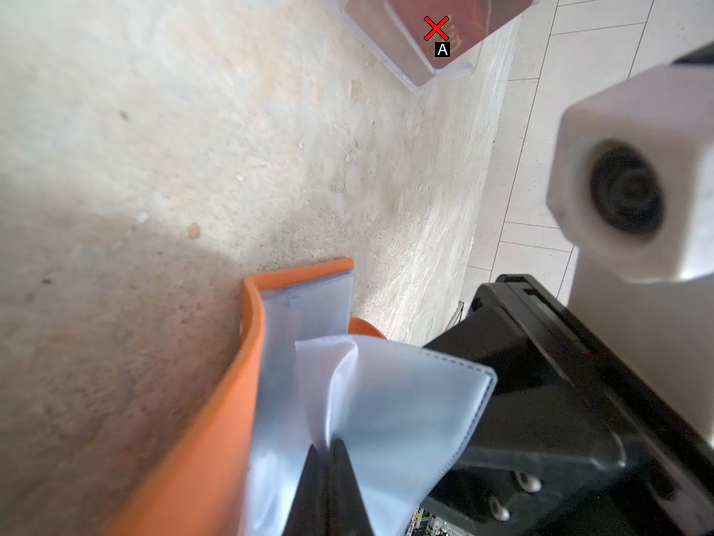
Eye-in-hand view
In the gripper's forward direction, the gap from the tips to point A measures 9cm.
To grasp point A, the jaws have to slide right.
